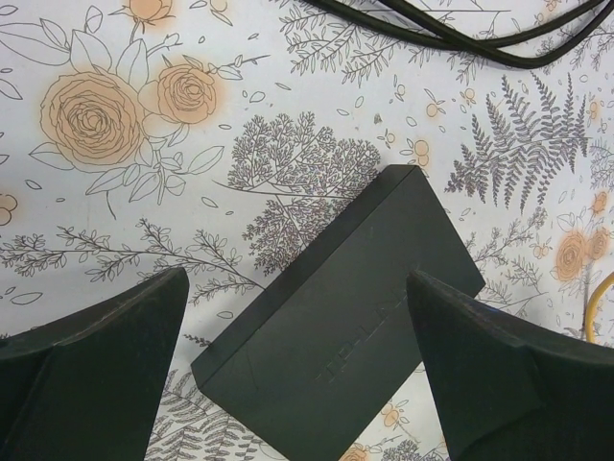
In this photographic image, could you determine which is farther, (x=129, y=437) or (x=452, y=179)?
(x=452, y=179)

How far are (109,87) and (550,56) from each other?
283 millimetres

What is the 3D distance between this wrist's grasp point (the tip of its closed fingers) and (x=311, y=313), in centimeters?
4.4

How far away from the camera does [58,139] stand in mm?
153

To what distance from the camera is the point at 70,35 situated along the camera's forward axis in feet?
0.489

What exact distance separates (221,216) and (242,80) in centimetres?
6.7

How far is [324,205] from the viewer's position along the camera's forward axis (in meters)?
0.211

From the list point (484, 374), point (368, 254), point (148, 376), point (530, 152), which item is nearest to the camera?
point (484, 374)

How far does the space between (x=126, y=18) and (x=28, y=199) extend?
8.5 cm

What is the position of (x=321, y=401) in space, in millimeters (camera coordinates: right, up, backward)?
(12, -89, -198)

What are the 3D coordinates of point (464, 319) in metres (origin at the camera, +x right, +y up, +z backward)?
(0.043, -0.022, -0.098)

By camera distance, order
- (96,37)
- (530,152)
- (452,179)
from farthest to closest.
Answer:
(530,152), (452,179), (96,37)

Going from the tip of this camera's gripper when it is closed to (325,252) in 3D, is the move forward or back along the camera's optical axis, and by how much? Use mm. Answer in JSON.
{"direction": "forward", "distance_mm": 43}

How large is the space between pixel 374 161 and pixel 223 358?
136 mm

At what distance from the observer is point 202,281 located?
0.618 feet

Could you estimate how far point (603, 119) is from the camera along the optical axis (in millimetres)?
309

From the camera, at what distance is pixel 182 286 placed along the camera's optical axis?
5.86 inches

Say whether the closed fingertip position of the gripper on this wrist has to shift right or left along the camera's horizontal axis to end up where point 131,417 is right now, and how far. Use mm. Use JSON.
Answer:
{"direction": "left", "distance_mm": 45}

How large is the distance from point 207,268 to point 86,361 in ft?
0.352

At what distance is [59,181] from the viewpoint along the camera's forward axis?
0.156 meters

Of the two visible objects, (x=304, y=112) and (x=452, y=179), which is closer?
(x=304, y=112)

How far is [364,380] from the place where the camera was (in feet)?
0.683

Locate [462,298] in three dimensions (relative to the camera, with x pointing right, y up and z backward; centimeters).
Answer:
(4.8, -1.9, -11.1)

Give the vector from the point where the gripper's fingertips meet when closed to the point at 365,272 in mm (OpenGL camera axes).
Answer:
(36, -2, -47)

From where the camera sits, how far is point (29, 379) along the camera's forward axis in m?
0.065

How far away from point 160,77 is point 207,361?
13.4cm
